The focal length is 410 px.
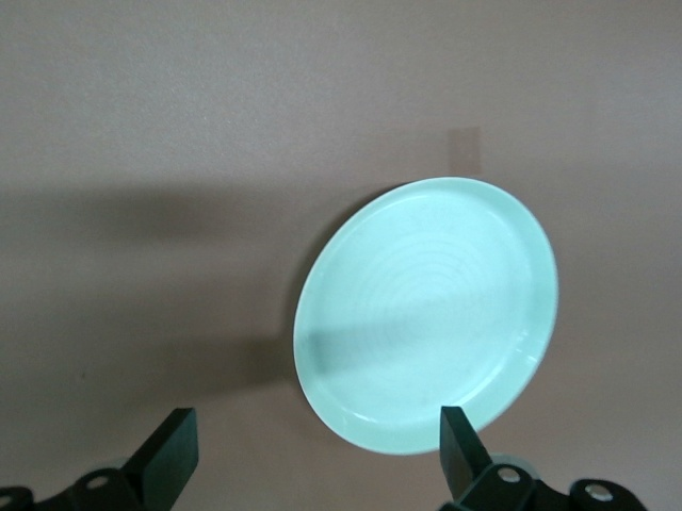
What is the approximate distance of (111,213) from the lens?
202 mm

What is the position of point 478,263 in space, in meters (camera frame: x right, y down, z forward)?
(0.090, 0.002, 0.275)

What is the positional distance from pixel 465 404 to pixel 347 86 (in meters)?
0.23

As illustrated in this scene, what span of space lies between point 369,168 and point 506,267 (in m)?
0.12

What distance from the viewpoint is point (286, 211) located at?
0.750 ft

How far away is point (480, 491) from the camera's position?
98 millimetres

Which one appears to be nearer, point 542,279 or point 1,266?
point 1,266

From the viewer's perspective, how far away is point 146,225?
20.8 cm

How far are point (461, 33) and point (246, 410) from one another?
255 millimetres

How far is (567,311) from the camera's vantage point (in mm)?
314

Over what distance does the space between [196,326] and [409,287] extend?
130mm

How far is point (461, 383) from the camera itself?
29.7cm

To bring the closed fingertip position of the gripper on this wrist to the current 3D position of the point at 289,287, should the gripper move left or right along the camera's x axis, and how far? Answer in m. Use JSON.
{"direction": "left", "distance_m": 0.022}

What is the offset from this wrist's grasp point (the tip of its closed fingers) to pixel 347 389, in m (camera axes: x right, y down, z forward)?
(0.013, 0.021, 0.103)

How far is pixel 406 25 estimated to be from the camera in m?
0.22

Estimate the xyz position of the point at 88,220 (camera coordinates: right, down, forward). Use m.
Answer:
(-0.124, -0.019, 0.200)

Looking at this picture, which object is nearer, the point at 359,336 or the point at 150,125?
the point at 150,125

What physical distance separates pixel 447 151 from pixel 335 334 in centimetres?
13.1

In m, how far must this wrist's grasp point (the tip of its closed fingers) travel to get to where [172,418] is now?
0.06

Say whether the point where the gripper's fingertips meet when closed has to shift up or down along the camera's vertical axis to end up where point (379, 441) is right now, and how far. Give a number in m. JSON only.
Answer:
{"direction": "down", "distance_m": 0.060}

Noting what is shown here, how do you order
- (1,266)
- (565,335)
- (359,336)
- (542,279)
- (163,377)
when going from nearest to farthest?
(1,266), (163,377), (359,336), (542,279), (565,335)

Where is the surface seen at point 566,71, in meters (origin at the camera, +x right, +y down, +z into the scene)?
(0.142, -0.121, 0.263)

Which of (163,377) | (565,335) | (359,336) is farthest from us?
(565,335)

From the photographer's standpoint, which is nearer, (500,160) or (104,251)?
(104,251)

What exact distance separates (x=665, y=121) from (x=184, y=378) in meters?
0.37

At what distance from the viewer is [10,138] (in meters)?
0.18

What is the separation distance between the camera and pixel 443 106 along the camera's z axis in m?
0.24
